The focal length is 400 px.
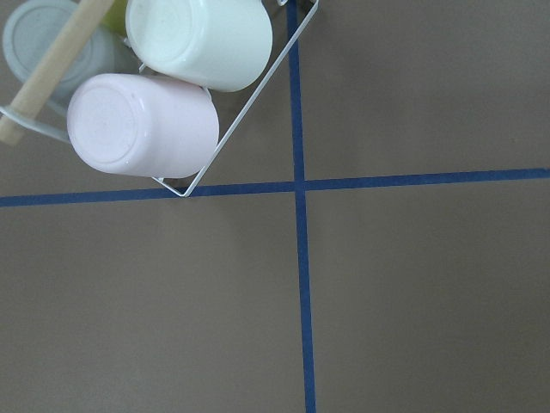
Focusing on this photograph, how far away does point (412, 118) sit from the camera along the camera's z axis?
1.256ft

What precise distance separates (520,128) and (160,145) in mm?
335

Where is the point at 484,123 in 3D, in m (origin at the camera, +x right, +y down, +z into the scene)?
(0.199, -0.081, 0.380)

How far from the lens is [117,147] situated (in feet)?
0.758

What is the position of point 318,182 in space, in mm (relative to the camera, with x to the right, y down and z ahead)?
(41, -25, 385)

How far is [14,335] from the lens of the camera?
39.5cm

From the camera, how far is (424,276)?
15.03 inches

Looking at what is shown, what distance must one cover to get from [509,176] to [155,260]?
34.9 centimetres

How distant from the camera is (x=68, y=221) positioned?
1.290 ft

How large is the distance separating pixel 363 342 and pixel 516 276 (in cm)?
15.8

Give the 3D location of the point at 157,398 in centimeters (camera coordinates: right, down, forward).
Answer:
(-11.5, 18.5, 39.0)

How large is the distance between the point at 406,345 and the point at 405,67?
0.266 m

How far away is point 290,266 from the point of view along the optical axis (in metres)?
0.386

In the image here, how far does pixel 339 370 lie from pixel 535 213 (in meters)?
0.239

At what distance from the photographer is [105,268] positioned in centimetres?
39.2

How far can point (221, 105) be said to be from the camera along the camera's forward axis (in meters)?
0.387

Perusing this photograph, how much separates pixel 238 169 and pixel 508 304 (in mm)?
288

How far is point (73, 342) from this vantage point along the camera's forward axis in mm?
393
